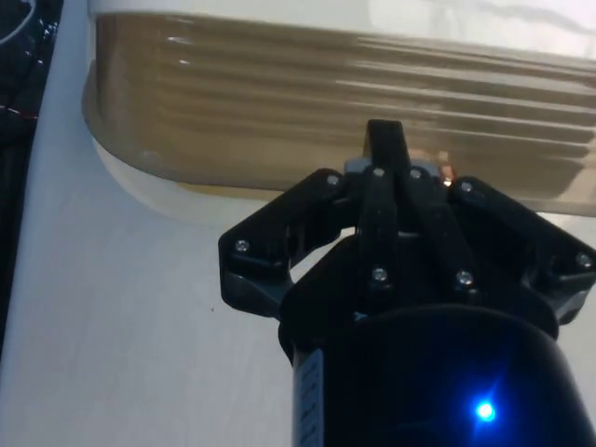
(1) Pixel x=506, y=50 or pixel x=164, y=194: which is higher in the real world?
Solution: Pixel x=506, y=50 is higher.
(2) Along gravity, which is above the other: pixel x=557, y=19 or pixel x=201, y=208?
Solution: Pixel x=557, y=19 is higher.
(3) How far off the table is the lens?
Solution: It's 20.1 inches up.
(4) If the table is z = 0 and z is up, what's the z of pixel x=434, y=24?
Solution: Its height is 10.7 inches.
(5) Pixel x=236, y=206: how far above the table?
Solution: It's 6.1 inches up.
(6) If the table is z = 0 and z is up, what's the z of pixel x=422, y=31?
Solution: It's 10.7 inches up.
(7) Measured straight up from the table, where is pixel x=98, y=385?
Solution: It's 0.0 inches up.
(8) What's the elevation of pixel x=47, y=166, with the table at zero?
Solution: It's 0.0 inches up.
